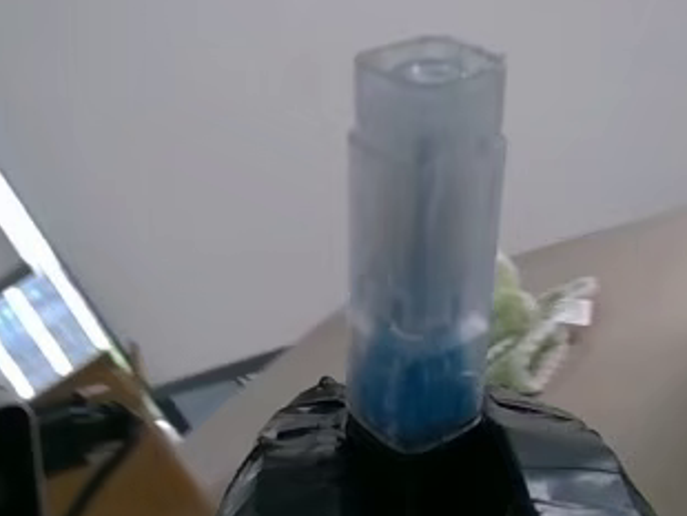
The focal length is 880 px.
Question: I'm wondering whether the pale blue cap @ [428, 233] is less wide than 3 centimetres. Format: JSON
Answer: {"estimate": true}

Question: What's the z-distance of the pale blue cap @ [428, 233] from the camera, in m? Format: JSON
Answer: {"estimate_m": 0.070}

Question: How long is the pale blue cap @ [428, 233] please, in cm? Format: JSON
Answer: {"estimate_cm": 3.4}

